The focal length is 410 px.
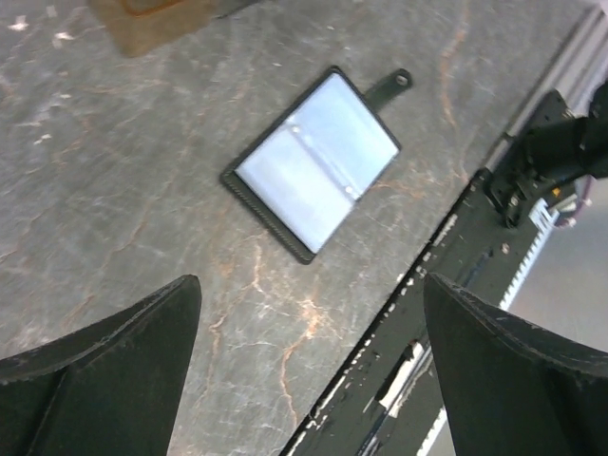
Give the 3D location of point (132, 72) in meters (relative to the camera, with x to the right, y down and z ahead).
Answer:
(-0.126, -0.115, 0.305)

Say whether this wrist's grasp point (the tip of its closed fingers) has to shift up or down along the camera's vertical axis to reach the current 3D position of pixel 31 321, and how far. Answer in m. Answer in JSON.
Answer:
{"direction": "down", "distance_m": 0.041}

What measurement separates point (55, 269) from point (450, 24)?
0.457 meters

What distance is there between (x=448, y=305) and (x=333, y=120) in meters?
0.278

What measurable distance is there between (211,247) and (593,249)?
0.515 metres

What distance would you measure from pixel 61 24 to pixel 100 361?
0.296m

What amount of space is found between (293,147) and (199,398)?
0.686ft

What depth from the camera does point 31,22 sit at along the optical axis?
0.917 feet

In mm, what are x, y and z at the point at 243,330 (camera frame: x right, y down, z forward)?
(-48, 81, 326)

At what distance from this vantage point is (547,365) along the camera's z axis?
6.8 cm

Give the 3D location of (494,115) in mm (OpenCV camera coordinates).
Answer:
(226, -133, 478)

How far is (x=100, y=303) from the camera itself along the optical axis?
11.19 inches

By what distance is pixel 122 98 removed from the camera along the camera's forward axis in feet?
0.987

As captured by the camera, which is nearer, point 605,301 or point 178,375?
point 178,375

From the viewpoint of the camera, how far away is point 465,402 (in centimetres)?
10.5

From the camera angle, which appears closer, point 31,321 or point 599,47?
point 31,321

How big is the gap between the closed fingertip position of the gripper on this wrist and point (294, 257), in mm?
201

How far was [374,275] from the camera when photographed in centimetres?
38.5

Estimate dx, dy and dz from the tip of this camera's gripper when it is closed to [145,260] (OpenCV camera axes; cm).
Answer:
(-11.6, 0.5, 15.0)

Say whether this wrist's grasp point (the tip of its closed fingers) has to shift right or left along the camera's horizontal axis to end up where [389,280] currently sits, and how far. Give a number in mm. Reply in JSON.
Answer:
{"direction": "right", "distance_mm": 80}

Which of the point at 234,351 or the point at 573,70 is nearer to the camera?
the point at 234,351

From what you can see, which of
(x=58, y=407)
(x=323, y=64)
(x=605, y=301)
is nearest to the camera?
(x=58, y=407)

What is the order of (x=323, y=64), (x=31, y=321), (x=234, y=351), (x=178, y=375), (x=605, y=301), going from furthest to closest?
(x=605, y=301), (x=323, y=64), (x=234, y=351), (x=31, y=321), (x=178, y=375)

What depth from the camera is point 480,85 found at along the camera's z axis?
47.1 centimetres

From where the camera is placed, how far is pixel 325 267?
0.363 meters

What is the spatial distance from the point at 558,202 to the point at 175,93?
47.0cm

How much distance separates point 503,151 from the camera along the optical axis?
48.0 cm
